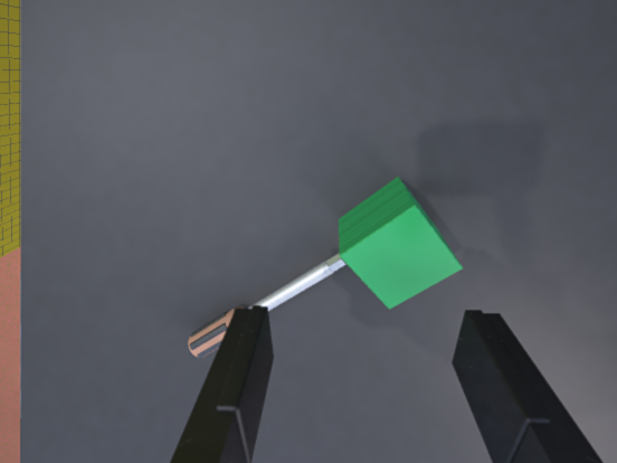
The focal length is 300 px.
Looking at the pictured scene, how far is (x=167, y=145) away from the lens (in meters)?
0.168

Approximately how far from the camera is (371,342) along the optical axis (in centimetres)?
22.4

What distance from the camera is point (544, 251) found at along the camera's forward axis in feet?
0.583

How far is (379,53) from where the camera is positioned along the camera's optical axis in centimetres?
13.8

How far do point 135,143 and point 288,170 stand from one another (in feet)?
0.282

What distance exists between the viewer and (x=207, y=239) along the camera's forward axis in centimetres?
19.4

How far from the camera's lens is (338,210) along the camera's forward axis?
177 millimetres

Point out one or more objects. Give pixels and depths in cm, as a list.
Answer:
- screwdriver [217, 328]: 20.7 cm
- cube [395, 245]: 13.8 cm

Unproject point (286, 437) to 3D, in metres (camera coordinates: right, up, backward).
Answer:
(-0.020, -0.194, -0.289)

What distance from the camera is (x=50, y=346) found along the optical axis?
0.255 m

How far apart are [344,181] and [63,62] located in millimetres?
155

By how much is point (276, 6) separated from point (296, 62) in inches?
0.93

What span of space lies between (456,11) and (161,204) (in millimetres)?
182

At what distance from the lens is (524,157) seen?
0.154m

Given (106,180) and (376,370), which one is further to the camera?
(376,370)

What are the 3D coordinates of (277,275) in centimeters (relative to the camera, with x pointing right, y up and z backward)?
(-2.0, -2.9, -20.3)
